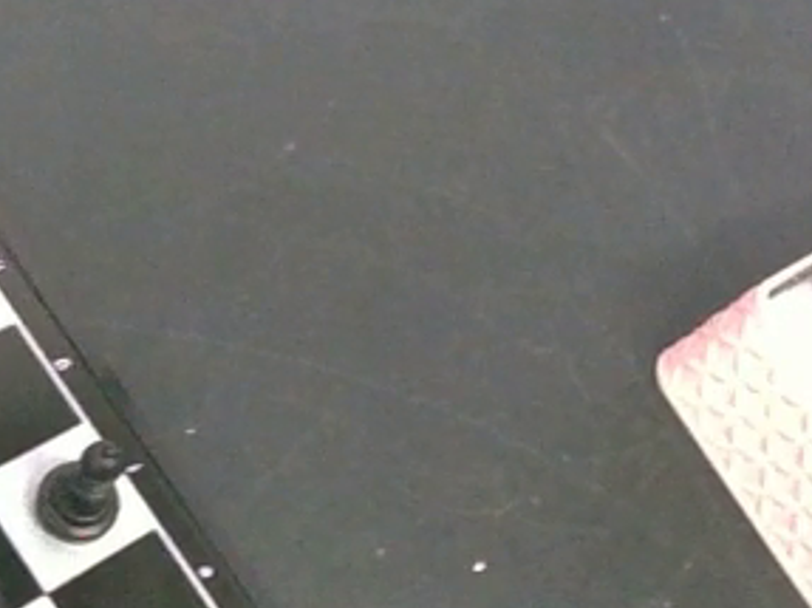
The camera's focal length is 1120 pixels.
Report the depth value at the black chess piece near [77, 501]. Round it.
It's roughly 25 centimeters from the lens.

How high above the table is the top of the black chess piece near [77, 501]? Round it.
Its top is 5 centimeters up.

